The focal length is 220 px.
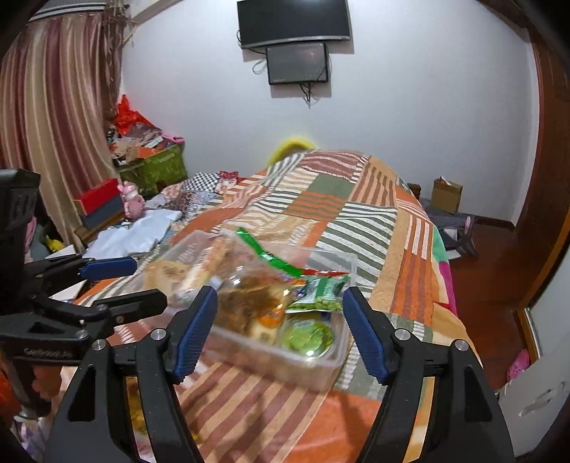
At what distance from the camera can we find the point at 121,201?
1.00 m

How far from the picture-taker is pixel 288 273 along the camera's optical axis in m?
0.23

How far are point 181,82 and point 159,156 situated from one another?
658mm

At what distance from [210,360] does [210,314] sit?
161mm

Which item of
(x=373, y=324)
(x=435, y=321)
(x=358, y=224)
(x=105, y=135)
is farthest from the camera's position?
(x=105, y=135)

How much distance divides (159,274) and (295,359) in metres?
0.18

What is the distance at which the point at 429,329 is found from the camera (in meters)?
0.22

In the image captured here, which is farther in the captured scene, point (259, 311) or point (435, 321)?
point (435, 321)

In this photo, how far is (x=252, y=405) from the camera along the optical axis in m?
0.17

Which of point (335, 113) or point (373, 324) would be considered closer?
point (373, 324)

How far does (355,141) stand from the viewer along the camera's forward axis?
134.6cm

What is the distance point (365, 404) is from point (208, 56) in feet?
6.31

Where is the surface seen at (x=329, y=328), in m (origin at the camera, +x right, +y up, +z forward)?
(0.048, -0.087, 0.192)

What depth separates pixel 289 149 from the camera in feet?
4.89

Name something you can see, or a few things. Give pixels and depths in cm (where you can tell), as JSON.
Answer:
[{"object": "green pea packet", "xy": [321, 296], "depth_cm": 20.8}, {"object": "pink toy", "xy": [132, 196], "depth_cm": 93.8}, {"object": "cardboard box", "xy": [447, 194], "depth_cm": 105.4}, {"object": "green jelly cup", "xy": [308, 337], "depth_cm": 18.7}, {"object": "patchwork quilt", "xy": [338, 214], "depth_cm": 45.1}, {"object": "clear plastic bin", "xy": [321, 360]}]

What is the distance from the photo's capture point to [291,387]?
0.19 m

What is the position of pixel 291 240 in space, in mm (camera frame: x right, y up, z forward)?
(23, -8, 378)

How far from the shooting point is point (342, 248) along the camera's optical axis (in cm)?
36.2
